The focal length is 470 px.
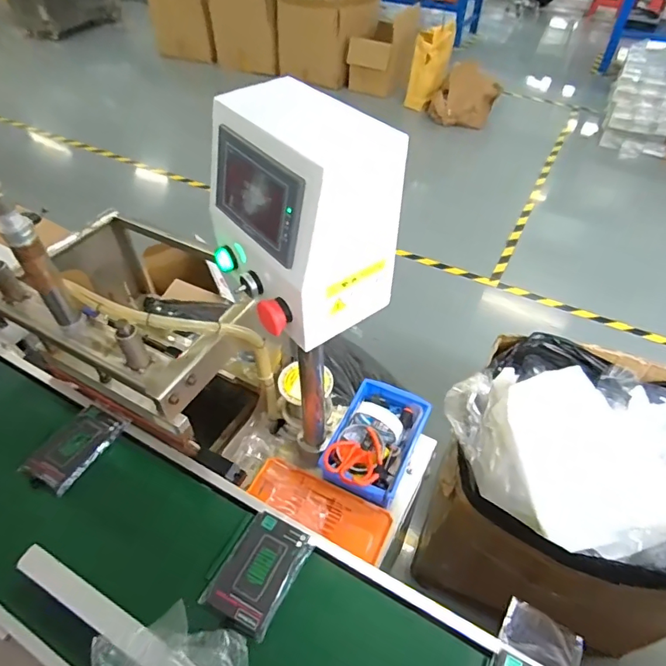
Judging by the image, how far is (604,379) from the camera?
1142mm

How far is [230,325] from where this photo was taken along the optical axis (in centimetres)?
66.2

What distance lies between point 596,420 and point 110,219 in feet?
3.498

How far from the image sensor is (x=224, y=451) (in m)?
0.816

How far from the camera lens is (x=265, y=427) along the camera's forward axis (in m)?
0.867

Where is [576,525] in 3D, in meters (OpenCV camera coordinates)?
(0.463, 0.366, 0.892)

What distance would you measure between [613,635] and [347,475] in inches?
28.84

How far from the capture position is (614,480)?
3.073 feet

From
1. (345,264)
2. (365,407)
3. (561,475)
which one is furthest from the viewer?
(561,475)

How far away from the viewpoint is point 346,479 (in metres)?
0.729

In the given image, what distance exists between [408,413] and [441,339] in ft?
4.620

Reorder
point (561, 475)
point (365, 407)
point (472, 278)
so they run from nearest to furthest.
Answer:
point (365, 407), point (561, 475), point (472, 278)

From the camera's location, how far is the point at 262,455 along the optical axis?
0.828m

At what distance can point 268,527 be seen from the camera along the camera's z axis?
2.169 ft

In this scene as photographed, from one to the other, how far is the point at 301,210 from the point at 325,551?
1.563 feet

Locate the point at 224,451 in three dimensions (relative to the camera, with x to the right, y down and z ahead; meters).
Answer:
(-0.190, 0.206, 0.816)

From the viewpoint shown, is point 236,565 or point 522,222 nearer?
point 236,565

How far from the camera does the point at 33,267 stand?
570 millimetres

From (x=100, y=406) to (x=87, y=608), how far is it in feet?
1.038

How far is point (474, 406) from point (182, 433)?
60.7 cm

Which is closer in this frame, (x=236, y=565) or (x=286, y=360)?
(x=236, y=565)

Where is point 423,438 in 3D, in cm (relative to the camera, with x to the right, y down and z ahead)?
(16.4, 19.2, 85.2)

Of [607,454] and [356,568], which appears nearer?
[356,568]
